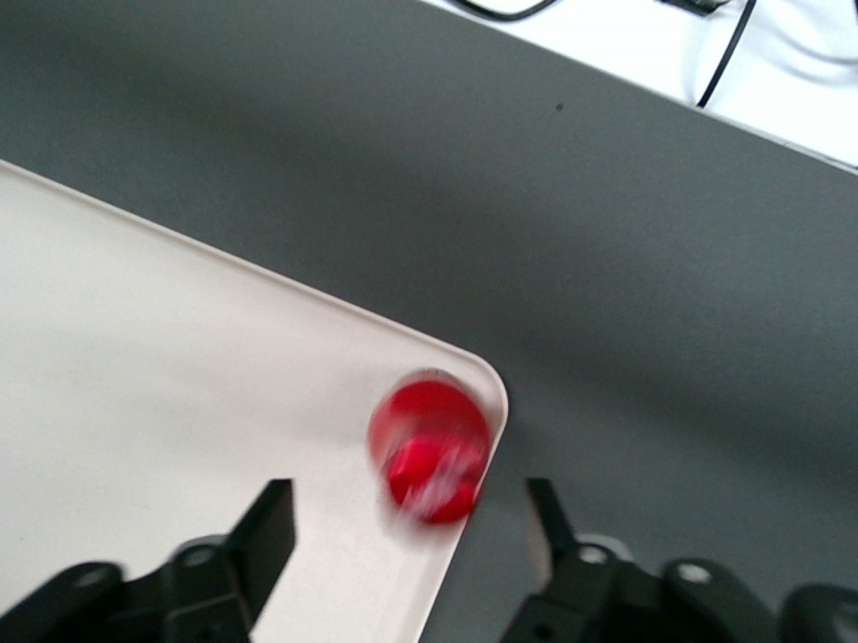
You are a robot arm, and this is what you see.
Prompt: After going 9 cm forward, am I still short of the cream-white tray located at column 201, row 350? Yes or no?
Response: yes

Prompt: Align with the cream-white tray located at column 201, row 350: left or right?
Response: left

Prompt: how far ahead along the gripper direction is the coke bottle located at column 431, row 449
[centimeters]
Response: 2 cm

